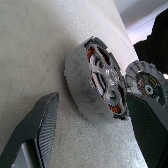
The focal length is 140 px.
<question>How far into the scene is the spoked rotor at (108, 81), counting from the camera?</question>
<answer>The depth is 0.128 metres.</answer>
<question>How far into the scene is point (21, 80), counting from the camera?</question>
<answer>The depth is 0.085 metres.</answer>
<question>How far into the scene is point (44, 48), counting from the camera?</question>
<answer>The depth is 0.117 metres.</answer>
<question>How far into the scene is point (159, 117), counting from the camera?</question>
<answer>The depth is 0.065 metres.</answer>
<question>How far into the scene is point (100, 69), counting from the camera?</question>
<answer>The depth is 0.130 metres.</answer>
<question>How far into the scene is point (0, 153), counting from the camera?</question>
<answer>The depth is 0.059 metres.</answer>
